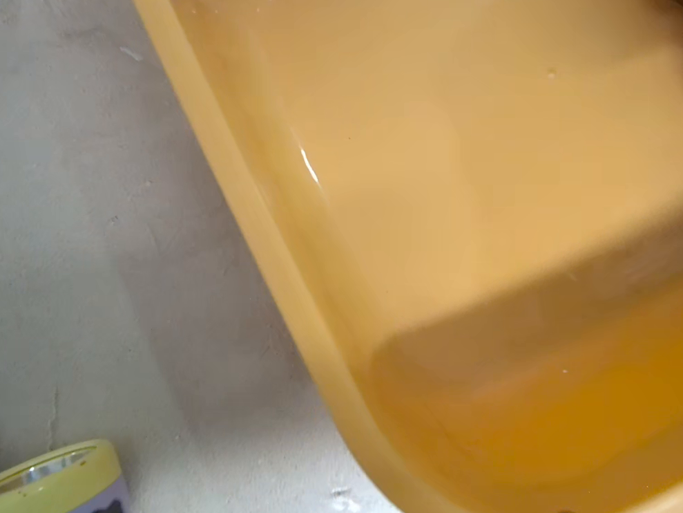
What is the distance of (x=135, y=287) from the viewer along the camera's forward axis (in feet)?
0.558

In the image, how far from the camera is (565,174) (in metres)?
0.177

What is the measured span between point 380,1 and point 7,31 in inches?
5.61

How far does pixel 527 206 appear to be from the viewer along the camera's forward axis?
6.89 inches

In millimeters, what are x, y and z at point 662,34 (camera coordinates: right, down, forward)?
(125, -80, 184)

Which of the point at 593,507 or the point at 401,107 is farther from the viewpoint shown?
the point at 401,107

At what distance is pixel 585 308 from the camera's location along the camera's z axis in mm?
171

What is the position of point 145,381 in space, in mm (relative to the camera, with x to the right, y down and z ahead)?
(-71, 43, 166)

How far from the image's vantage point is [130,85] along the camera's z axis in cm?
17.9

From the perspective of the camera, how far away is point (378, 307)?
16.9 cm

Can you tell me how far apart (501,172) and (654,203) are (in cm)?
5.9

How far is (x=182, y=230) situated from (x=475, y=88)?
0.121m

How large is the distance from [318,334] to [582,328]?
11.5cm

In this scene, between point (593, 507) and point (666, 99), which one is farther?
point (666, 99)

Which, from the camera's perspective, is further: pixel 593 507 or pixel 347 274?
pixel 347 274

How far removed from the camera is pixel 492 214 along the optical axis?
17.4 cm

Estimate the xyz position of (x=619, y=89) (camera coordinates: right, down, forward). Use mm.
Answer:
(107, -60, 181)

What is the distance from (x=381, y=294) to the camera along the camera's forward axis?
17.0cm

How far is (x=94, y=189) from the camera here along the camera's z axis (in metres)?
0.174

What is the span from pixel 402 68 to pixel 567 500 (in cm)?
14.4

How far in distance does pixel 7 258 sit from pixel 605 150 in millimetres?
226
